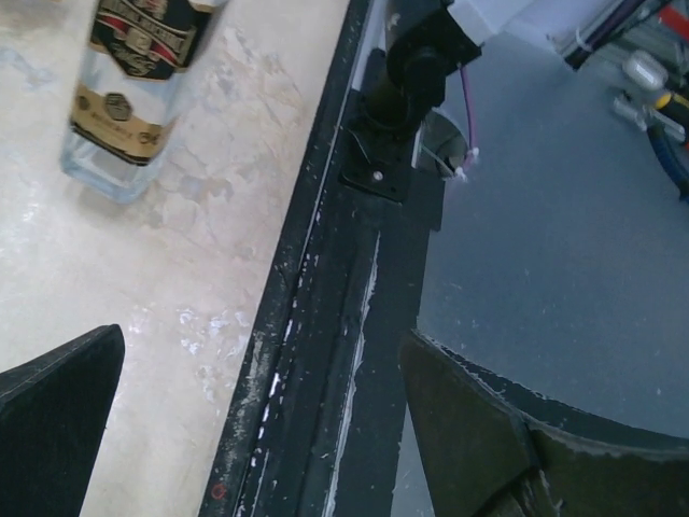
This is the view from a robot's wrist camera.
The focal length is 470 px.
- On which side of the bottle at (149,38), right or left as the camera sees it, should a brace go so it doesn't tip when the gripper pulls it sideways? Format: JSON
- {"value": "right"}
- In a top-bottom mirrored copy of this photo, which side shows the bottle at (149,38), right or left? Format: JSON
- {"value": "left"}
